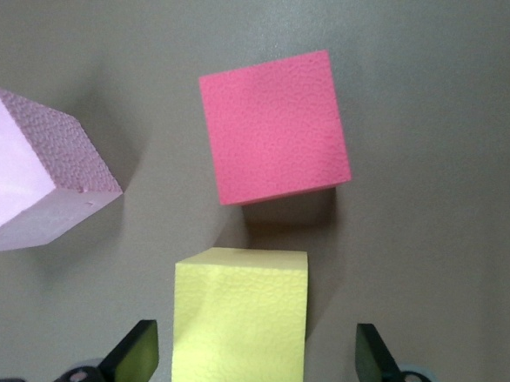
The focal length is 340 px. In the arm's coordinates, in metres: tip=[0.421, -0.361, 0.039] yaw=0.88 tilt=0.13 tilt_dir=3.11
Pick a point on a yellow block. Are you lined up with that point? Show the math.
Yellow block: pixel (241, 323)
Spot straight below the gripper: (257, 340)
Gap right in the picture ≈ -0.004 m
Gap up in the picture ≈ 0.013 m
Picture right, in the arm's axes = (cos(yaw), sin(yaw)) = (cos(0.88), sin(0.88)) = (0.637, 0.771)
Picture up, in the arm's axes = (-sin(yaw), cos(yaw)) = (-0.771, 0.637)
Move = gap right * picture right + gap up * picture up = -0.004 * (0.637, 0.771) + 0.013 * (-0.771, 0.637) = (-0.013, 0.005) m
New position = tip + move = (0.421, -0.361) + (-0.013, 0.005) = (0.408, -0.356) m
Distance to move = sqrt((-0.013)^2 + 0.005^2) = 0.014 m
Lined up (within 0.02 m)? 0.014 < 0.02, so yes
